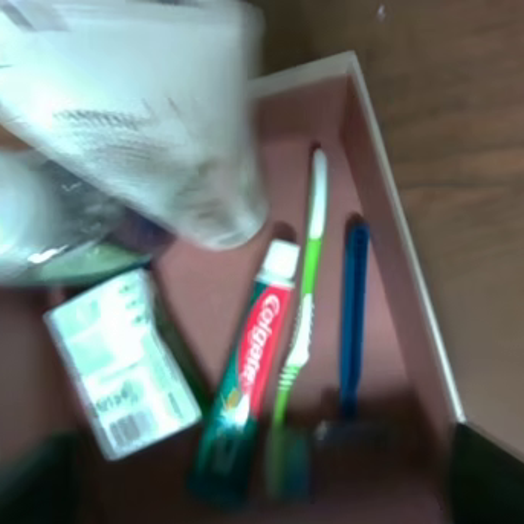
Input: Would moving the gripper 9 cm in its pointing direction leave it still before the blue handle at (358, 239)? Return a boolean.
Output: true
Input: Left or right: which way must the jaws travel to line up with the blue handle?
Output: right
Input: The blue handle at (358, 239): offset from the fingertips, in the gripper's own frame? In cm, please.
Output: right: 5.9 cm, down: 3.0 cm, forward: 18.3 cm
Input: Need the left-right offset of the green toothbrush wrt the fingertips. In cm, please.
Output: right: 1.9 cm
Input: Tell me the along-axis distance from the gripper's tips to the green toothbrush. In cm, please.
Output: ~12.8 cm
